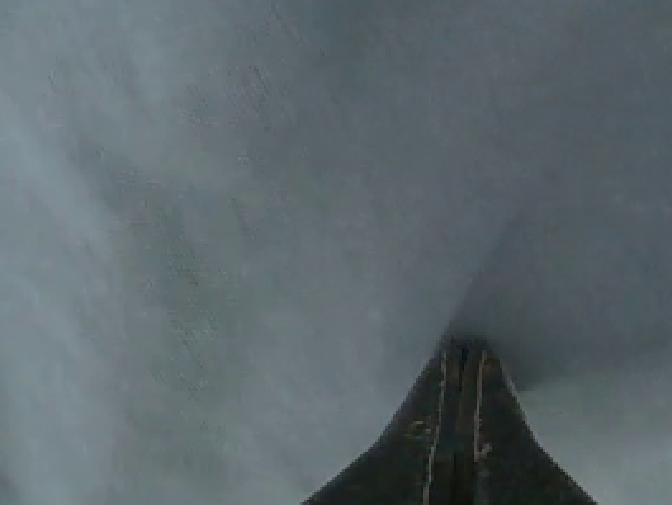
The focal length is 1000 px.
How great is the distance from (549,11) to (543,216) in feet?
0.093

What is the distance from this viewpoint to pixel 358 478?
100 mm

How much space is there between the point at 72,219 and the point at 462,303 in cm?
5.6

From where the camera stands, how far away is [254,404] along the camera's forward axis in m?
0.160

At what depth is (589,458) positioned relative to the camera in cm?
15.7

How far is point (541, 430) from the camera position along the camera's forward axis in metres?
0.154

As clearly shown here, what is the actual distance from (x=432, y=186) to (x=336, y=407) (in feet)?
0.141

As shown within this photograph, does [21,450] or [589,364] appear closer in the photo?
[589,364]

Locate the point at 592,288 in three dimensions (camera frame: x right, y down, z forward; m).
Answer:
(0.036, 0.005, 0.137)

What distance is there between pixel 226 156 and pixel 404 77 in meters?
0.027

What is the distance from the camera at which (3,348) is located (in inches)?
6.36

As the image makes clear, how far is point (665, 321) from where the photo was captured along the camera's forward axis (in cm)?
13.9

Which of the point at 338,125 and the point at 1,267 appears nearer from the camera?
the point at 338,125

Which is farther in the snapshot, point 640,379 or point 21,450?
point 21,450

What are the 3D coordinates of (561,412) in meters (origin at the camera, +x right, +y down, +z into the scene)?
(0.035, 0.025, 0.151)

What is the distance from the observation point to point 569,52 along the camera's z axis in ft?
0.393

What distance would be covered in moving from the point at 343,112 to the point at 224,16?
0.74 inches

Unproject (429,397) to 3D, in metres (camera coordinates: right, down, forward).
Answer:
(0.012, 0.018, 0.127)

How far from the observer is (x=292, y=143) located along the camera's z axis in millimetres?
134

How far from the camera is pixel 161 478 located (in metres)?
0.172
